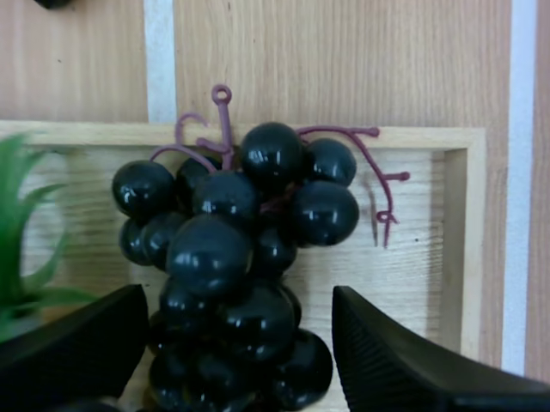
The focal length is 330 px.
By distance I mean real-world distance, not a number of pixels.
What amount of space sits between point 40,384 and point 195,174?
0.071 meters

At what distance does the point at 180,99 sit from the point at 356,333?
4.55 inches

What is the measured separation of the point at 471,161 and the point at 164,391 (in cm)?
13.3

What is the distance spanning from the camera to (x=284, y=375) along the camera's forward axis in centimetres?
8.6

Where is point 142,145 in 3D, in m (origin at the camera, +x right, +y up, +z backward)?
(-0.049, 0.023, -0.121)

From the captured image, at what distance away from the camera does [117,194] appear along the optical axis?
10.7 cm

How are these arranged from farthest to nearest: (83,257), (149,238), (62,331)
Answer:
(83,257) → (149,238) → (62,331)

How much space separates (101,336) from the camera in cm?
8.8

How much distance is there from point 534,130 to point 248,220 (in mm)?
148

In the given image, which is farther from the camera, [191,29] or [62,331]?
[191,29]

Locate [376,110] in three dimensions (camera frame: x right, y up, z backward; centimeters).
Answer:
(4.5, 4.5, -14.9)

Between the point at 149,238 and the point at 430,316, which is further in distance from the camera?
the point at 430,316

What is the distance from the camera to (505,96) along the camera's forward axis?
0.152 meters

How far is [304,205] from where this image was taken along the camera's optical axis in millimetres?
103

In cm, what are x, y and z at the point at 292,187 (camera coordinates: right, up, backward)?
(0.5, 0.7, -11.4)

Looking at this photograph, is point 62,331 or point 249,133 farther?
point 249,133

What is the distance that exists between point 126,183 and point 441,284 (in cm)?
13.4

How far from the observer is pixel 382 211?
0.138 metres

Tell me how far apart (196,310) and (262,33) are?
0.118 metres

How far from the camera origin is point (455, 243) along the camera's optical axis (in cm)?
13.7

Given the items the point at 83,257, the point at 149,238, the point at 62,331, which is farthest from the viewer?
the point at 83,257

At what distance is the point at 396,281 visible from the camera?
0.147m

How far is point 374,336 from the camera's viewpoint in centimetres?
7.8
